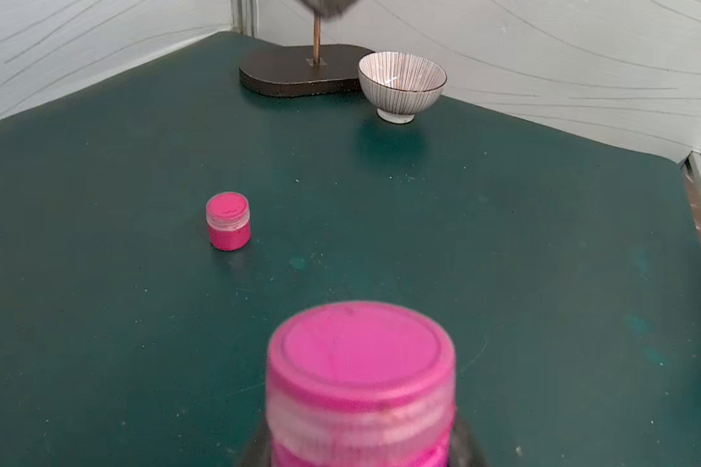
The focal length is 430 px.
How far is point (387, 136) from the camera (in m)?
0.525
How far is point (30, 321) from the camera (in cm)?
28.8
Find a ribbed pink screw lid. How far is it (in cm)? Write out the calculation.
Position in the image: (358, 358)
Edges: (267, 386), (454, 386)
Apparent span = 454 − 267 = 187 px
Real span ≈ 3.2 cm
Distance = focal length × real span / apparent span = 430 × 3.2 / 187 = 7.4 cm
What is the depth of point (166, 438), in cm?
24.3
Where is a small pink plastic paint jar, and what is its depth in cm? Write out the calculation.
Position in the image: (226, 206)
Edges: (228, 192), (228, 250)
Apparent span = 250 − 192 = 58 px
Real span ≈ 4.4 cm
Distance = focal length × real span / apparent span = 430 × 4.4 / 58 = 32.6 cm
